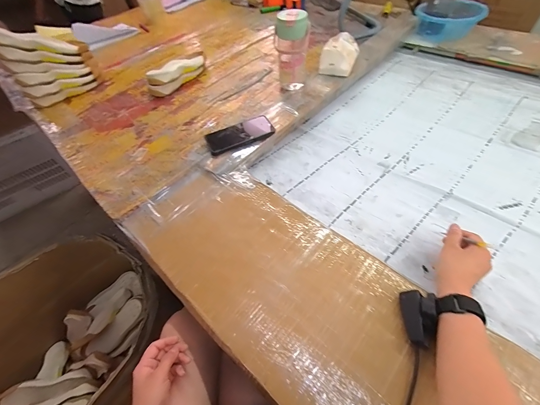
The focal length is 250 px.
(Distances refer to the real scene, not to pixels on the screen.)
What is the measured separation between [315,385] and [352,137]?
1.880ft

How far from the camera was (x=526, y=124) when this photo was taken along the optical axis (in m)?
0.64

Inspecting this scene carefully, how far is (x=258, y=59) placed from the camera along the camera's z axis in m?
0.90

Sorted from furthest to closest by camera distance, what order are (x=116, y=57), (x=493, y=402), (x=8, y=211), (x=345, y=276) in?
(x=8, y=211) → (x=116, y=57) → (x=345, y=276) → (x=493, y=402)

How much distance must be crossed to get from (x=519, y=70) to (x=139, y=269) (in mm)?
1293

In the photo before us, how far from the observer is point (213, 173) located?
57.0cm

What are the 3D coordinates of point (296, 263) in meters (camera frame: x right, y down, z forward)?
(0.046, 0.106, 0.431)

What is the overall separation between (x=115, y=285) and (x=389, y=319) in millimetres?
1049

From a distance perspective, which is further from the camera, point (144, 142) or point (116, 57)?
point (116, 57)

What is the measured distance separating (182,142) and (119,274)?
0.70 meters

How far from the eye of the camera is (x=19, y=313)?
78.2cm

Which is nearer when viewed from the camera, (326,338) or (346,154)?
(326,338)

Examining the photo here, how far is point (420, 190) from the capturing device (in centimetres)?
54.8

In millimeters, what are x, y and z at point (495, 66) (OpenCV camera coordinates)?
(736, -441, 810)

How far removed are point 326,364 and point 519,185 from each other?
0.56 metres

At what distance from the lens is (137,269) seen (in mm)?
684

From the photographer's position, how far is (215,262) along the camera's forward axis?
1.454 ft

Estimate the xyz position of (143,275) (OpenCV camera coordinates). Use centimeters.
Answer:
(-34.1, 19.8, 67.1)

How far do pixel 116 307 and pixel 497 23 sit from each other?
2.54 m

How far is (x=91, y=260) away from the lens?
35.48 inches

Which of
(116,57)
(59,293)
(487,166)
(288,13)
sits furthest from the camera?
(116,57)

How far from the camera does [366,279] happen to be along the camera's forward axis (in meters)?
0.41

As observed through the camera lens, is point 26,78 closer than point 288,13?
No
